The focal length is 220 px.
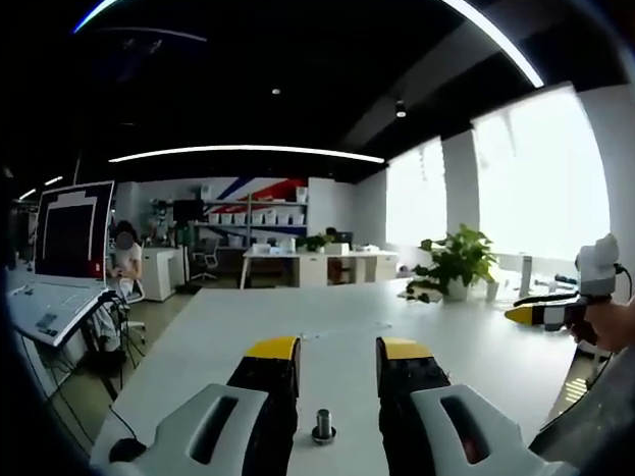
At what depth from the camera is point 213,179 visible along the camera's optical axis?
4455 millimetres

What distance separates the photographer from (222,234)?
14.561 feet

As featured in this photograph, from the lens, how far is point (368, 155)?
4.58 m

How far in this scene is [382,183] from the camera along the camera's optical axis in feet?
14.60

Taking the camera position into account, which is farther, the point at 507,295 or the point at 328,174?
the point at 328,174

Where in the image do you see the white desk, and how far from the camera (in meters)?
(330,340), 0.540 meters

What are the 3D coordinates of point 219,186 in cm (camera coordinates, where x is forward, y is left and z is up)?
(449.9, 227.1, 119.6)

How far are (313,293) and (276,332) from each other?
452 mm

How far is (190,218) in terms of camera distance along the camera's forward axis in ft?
12.65

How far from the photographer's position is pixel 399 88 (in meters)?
2.48

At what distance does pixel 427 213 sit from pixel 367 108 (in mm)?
2087

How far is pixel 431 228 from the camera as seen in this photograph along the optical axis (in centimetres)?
315.7

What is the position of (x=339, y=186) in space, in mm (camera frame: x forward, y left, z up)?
(5193, -546, 1288)

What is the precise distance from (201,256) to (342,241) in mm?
2935

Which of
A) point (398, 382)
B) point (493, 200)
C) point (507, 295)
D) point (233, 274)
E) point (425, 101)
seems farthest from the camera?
point (233, 274)

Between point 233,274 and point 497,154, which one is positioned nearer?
point 497,154

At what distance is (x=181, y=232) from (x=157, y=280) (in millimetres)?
1545

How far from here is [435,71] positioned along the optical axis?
1.91 meters
